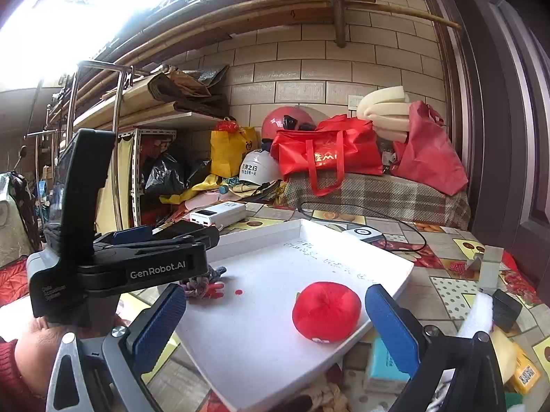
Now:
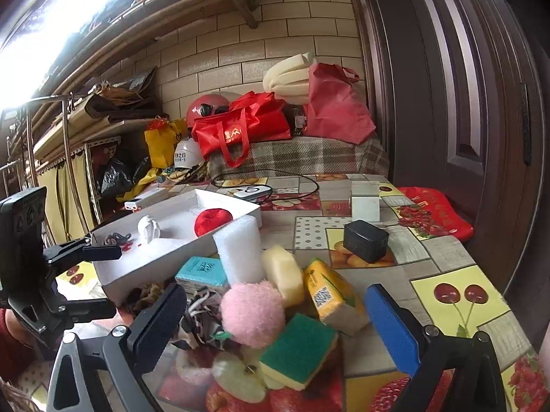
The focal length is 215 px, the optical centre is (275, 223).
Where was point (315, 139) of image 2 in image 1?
[409, 182]
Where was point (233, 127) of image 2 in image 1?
[325, 150]
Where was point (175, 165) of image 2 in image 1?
[241, 177]
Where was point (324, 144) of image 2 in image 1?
[418, 189]
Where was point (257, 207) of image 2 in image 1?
[411, 264]
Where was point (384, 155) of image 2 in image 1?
[468, 210]
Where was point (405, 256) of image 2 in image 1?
[523, 324]
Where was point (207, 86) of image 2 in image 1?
[285, 98]
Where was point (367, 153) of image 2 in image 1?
[456, 206]
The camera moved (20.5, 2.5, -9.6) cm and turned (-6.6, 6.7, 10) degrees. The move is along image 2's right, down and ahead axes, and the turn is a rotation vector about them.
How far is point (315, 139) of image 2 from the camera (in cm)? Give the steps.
In image 1: (409, 182)
Lens distortion: too large to triangulate
Depth by eye ~ 75.3 cm
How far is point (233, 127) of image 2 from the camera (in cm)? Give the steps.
In image 1: (325, 150)
Lens distortion: too large to triangulate
Depth by eye ~ 77.7 cm
